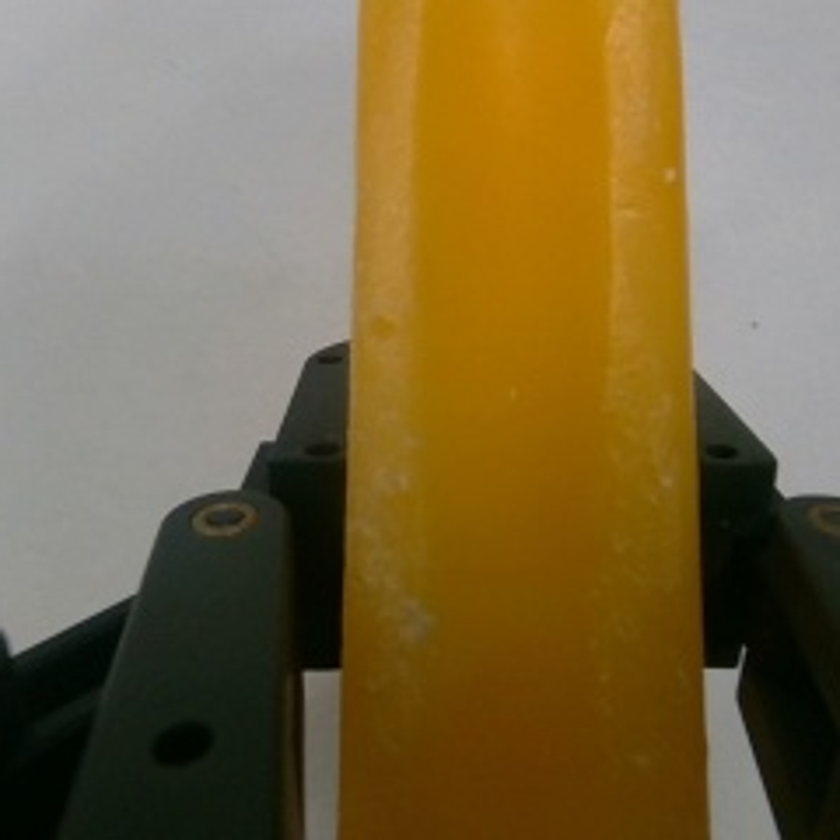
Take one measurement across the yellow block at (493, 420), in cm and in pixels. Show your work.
True size: about 3.3 cm
Edge pixels: (351, 420), (691, 420)
Apparent size = 691 - 351 = 340 px
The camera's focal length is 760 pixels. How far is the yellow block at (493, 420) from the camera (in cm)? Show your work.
Distance from the camera = focal length * true size / apparent size = 760 * 3.3 / 340 = 7.4 cm
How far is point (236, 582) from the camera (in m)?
0.068
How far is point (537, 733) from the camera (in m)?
0.069
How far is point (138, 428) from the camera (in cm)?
15.3
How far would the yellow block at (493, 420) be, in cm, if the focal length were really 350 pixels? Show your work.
Distance from the camera = focal length * true size / apparent size = 350 * 3.3 / 340 = 3.4 cm
